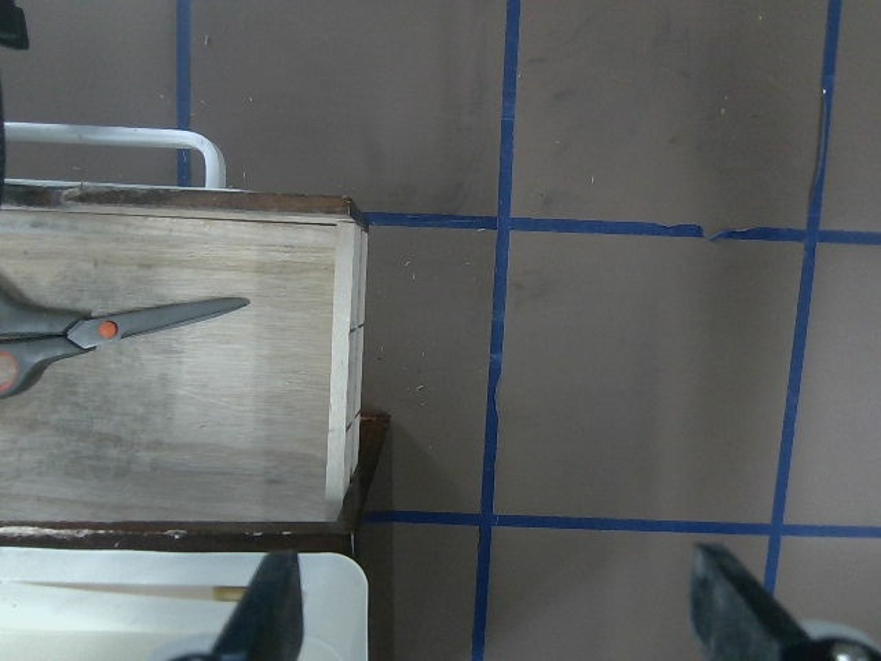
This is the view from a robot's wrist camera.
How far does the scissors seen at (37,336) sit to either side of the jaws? Left: 9.8 inches
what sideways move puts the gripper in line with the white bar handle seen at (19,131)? Left: 9.3 inches
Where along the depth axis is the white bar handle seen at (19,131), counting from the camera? Approx. 13.2 inches
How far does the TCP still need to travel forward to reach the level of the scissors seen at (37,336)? Approx. 8.4 inches
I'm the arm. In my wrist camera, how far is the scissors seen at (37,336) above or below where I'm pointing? Up: 1.3 inches
